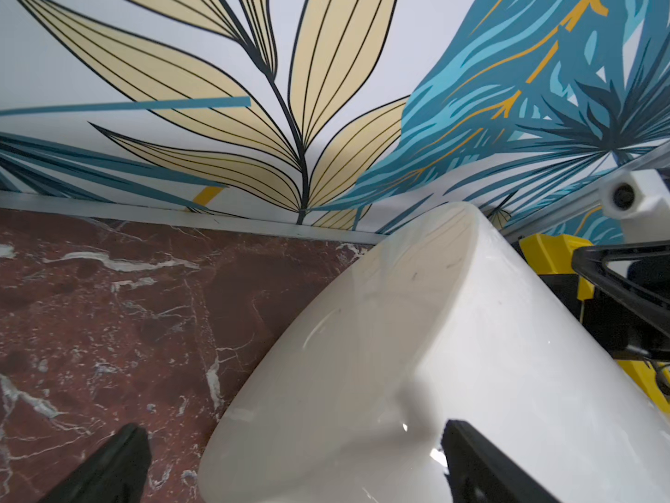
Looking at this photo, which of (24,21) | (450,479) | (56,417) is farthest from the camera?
(56,417)

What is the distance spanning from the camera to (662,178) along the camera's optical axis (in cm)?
28.3

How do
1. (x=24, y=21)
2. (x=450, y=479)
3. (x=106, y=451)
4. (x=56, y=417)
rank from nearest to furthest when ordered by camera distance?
(x=106, y=451) → (x=450, y=479) → (x=24, y=21) → (x=56, y=417)

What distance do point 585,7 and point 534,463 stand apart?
1.175 ft

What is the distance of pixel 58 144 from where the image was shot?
0.768 feet

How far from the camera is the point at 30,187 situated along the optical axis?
25.7 centimetres

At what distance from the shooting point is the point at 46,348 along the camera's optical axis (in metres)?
0.214

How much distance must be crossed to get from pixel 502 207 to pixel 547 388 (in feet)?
1.893

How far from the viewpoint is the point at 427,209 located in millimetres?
559

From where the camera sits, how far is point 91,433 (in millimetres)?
211

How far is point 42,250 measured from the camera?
0.778 feet

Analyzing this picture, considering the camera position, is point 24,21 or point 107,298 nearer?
point 24,21

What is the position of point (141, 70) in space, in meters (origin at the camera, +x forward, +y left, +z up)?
(0.212, 0.142, 0.124)

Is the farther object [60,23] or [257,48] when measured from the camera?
[257,48]

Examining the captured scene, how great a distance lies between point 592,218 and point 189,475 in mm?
787

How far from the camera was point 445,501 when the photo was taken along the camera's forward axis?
113mm

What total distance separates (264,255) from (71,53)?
9.70 inches

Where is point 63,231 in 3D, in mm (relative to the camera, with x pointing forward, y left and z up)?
(253, 248, 18)

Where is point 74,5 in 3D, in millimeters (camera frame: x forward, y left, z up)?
(169, 156, 138)

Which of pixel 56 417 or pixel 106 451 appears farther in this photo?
pixel 56 417

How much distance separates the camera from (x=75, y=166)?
0.843 ft

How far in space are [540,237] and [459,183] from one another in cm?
14.3

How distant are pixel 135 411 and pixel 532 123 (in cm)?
53.5
